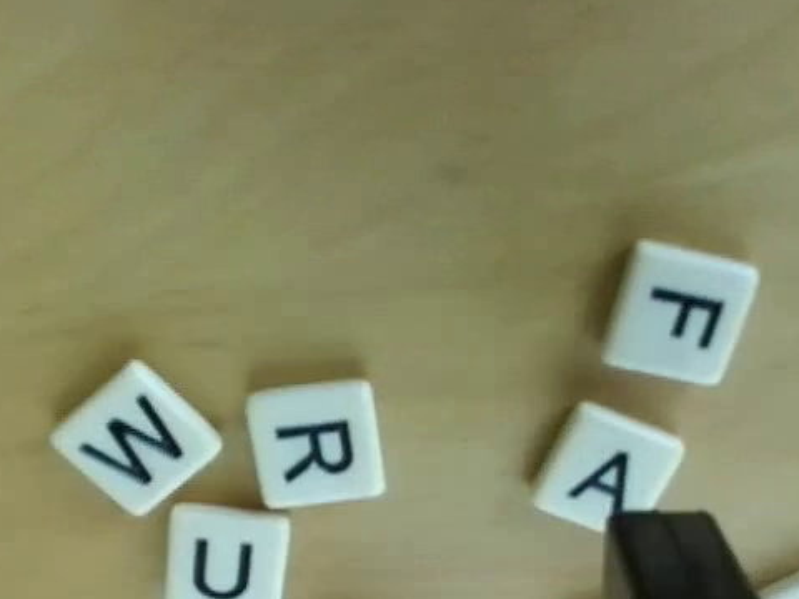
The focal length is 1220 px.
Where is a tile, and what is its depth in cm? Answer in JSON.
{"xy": [601, 463], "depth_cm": 18.9}
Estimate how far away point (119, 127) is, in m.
0.163
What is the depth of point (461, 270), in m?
0.176
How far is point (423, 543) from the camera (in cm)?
19.7
